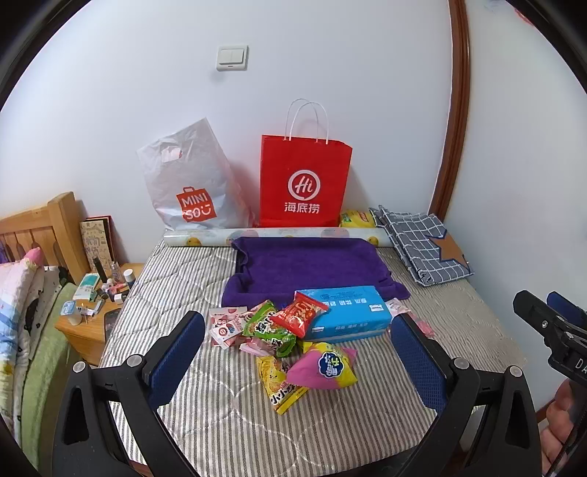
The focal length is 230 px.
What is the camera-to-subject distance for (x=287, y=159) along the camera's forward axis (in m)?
0.535

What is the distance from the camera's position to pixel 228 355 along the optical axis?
316mm

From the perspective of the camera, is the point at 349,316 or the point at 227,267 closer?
the point at 349,316

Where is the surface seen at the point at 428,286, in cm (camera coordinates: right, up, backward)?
(32.9, -9.1, -49.6)

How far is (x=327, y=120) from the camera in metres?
0.602

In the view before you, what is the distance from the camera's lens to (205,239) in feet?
1.779

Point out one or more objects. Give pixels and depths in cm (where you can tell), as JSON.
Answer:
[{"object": "pink-and-yellow bag", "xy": [324, 368], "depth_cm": 25.8}, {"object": "grey plastic bag", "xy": [190, 179], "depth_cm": 47.2}, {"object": "cluttered nightstand", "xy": [99, 305]}, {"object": "wooden headboard", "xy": [40, 227]}, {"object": "blue tissue box", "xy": [347, 311], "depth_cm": 34.9}, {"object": "purple towel-lined tray", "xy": [304, 265], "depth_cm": 53.4}]

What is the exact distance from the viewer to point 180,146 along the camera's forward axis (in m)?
0.401

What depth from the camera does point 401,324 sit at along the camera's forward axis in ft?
0.321

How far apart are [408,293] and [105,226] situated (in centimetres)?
99.2

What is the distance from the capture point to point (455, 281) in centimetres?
54.0

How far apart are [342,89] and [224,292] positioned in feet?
2.124

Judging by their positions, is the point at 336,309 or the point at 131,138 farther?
the point at 131,138

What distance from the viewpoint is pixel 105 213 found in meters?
0.613

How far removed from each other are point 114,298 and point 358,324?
720 millimetres

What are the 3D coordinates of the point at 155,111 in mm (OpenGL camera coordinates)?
(-436, 422, -489)

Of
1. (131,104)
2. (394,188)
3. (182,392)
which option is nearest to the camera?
(182,392)

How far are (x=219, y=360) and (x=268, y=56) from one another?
74.7 cm
